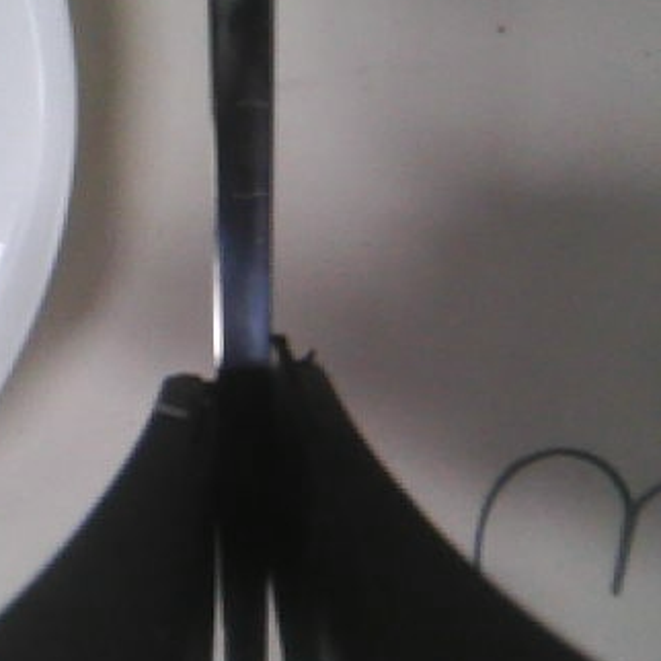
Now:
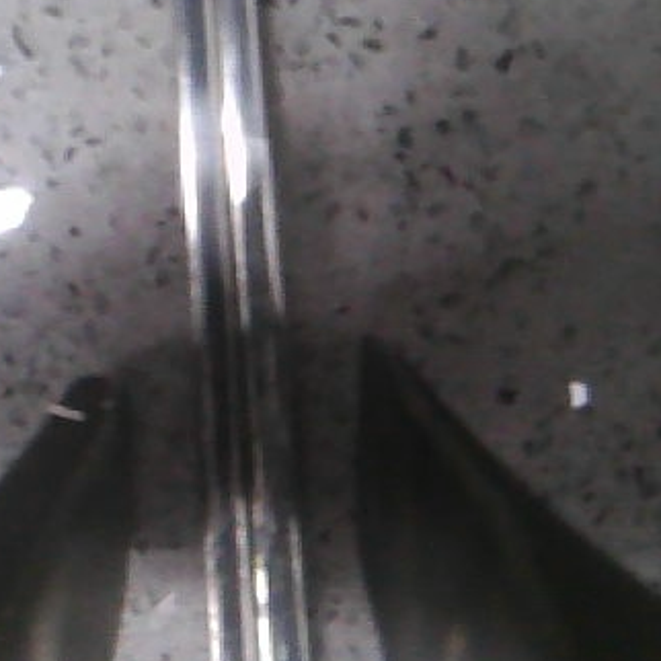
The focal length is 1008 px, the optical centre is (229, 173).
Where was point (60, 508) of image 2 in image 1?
on the gripper
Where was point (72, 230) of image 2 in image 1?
out of view
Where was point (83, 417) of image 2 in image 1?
on the gripper
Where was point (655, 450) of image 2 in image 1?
out of view
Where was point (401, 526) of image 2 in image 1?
on the gripper
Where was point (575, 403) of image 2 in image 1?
out of view
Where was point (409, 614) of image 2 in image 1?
on the gripper
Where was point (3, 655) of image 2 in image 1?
on the gripper
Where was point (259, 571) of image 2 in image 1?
out of view
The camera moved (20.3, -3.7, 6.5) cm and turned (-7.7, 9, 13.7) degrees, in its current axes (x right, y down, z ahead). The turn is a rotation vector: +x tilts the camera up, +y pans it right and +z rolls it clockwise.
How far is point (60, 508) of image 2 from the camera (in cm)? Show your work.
In image 1: it moves with the camera, so can't triangulate
Depth ~ 8.5 cm
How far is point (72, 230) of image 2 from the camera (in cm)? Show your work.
In image 1: out of view, so can't triangulate
Depth ~ 11.9 cm
